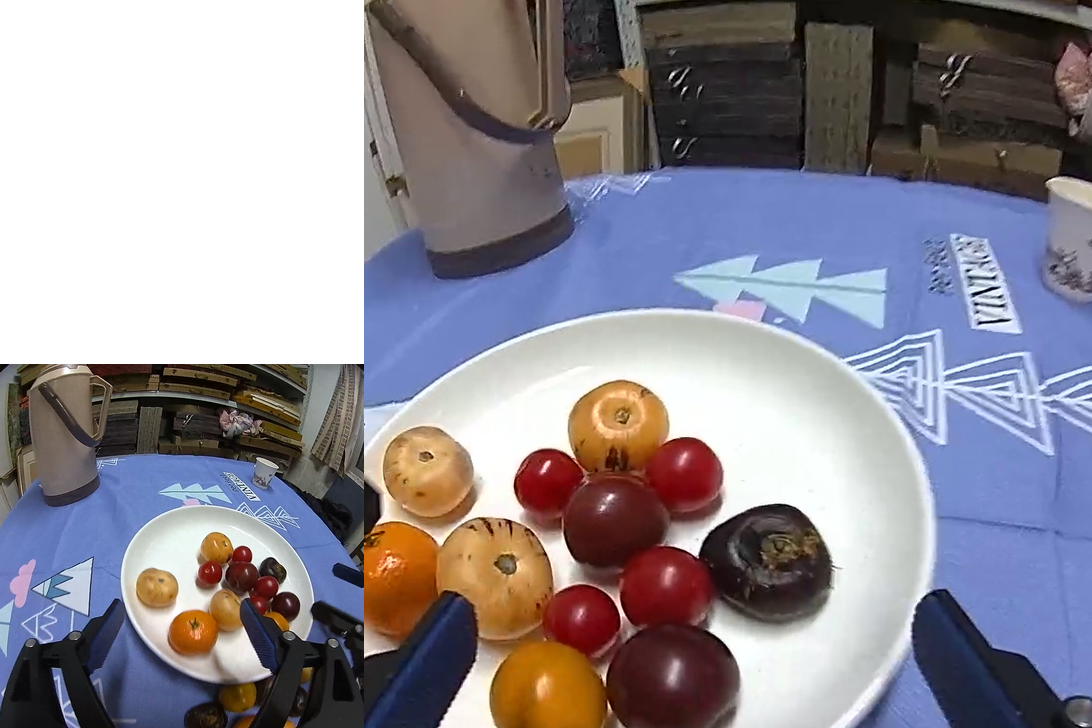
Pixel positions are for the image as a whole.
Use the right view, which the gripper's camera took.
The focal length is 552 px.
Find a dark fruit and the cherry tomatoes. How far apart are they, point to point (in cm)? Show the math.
Dark fruit: at (767, 562), depth ≈ 18.5 cm
Cherry tomatoes: at (667, 587), depth ≈ 17.2 cm
Difference across the image ≈ 3.4 cm
Depth difference = 18.5 − 17.2 = 1.3 cm
Straight-line distance = √(difference across the image² + depth difference²) = √(3.4² + 1.3²) = 3.6 cm
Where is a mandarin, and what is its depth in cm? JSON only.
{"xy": [390, 578], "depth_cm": 17.7}
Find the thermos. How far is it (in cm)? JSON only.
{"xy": [473, 98], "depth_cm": 35.3}
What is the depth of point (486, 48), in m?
0.35
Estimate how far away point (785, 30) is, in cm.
100.9
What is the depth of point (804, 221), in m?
0.47
